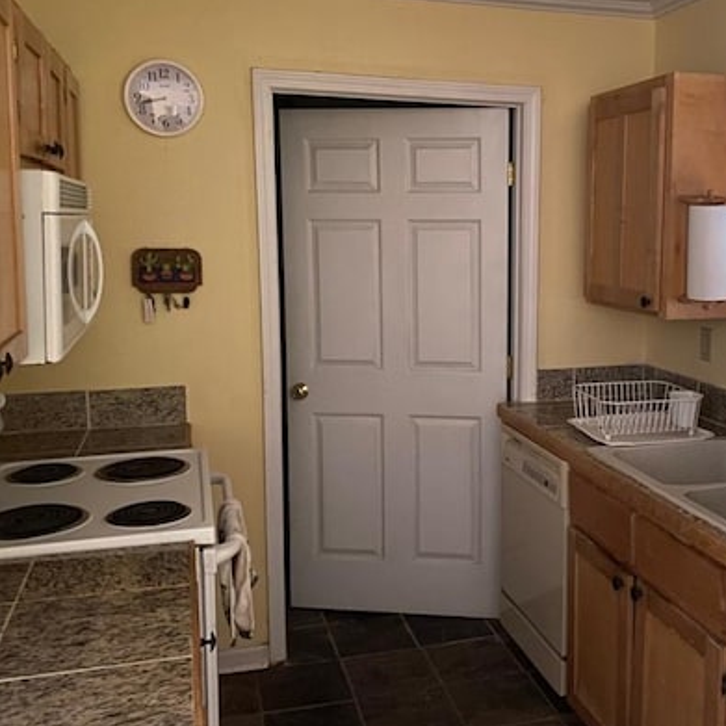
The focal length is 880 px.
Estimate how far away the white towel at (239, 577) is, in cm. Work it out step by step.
Edges: (233, 497), (241, 638)
True size: about 35.6 cm
Size in the image = sqrt((241 - 233)^2 + (638 - 497)^2) = 141 px
Depth = focal length * true size / size in the image = 880 * 35.6 / 141 = 222.2 cm
